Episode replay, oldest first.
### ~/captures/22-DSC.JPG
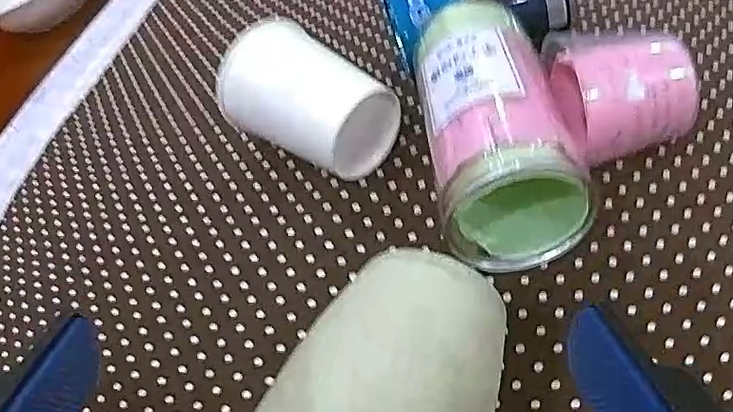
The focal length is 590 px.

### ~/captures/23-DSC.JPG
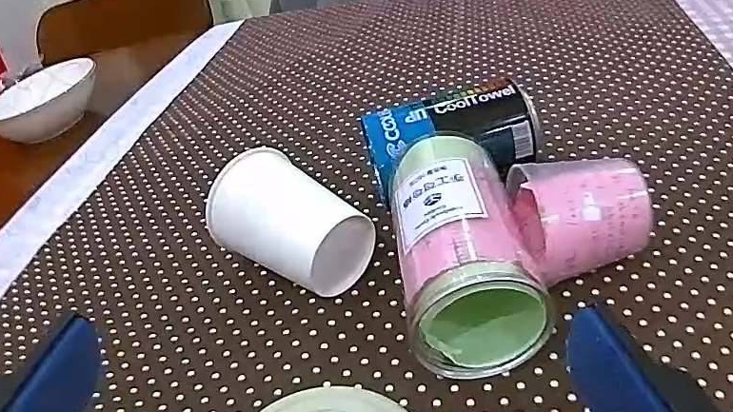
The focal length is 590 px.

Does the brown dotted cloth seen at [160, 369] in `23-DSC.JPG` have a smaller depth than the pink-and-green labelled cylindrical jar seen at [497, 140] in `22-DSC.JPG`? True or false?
false

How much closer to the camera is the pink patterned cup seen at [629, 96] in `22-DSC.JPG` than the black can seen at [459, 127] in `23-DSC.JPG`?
119 millimeters

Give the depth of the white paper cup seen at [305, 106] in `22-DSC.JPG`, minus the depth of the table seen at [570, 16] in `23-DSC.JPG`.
-318 millimeters

